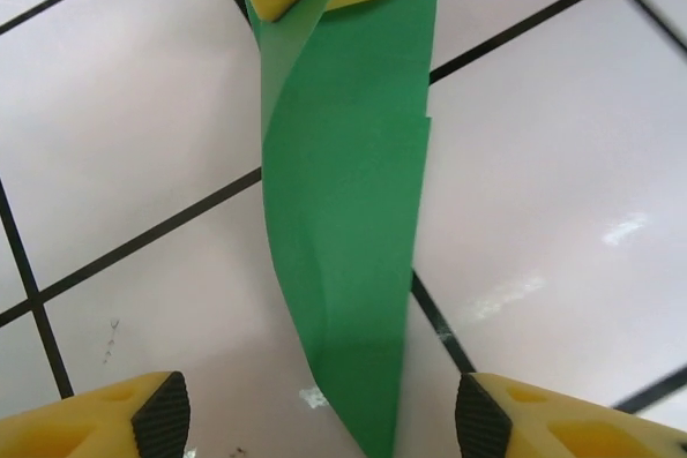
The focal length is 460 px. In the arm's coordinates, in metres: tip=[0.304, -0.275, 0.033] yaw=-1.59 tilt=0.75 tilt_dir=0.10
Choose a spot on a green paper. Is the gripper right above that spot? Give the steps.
Green paper: at (344, 72)
Spot straight below the gripper: (331, 386)
Error right in the picture ≈ 0.005 m
Error up in the picture ≈ 0.089 m
Picture right, in the arm's axes = (cos(yaw), sin(yaw)) = (cos(-1.59), sin(-1.59)) = (-0.019, -1.000)
Picture up, in the arm's axes = (-sin(yaw), cos(yaw)) = (1.000, -0.019)
Move = error right · picture right + error up · picture up = 0.005 · (-0.019, -1.000) + 0.089 · (1.000, -0.019) = (0.089, -0.007) m
New position = tip + move = (0.304, -0.275) + (0.089, -0.007) = (0.393, -0.282) m
Length of the move = √(0.089² + (-0.007)²) = 0.089 m
Lined up (within 0.02 m)? 0.089 ≥ 0.02, so no
